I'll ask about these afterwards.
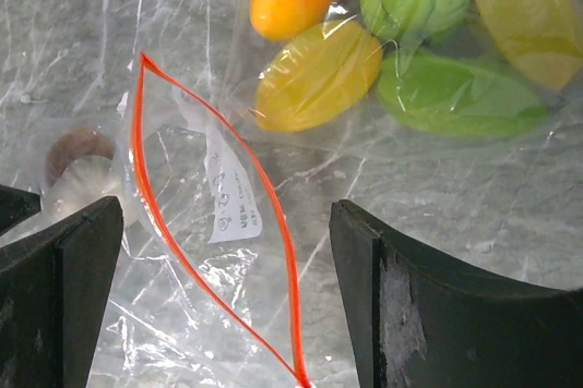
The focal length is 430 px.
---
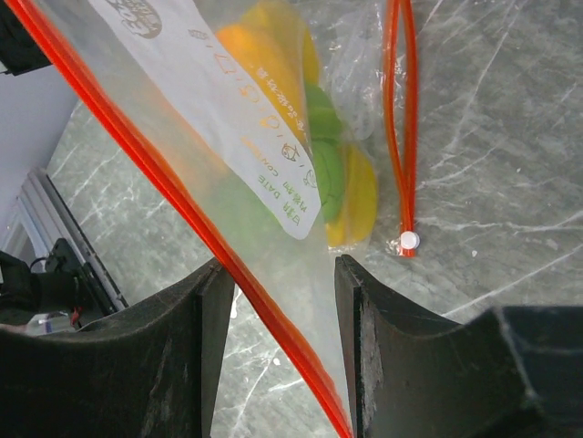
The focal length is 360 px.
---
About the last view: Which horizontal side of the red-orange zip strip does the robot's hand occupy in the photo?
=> left
